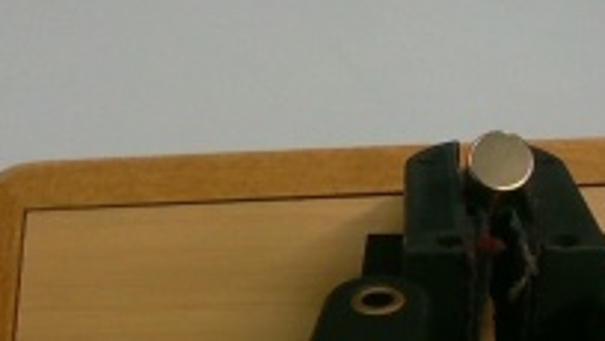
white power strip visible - no
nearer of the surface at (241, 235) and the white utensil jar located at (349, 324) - can't see any white utensil jar
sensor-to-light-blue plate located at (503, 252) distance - can't see any light-blue plate
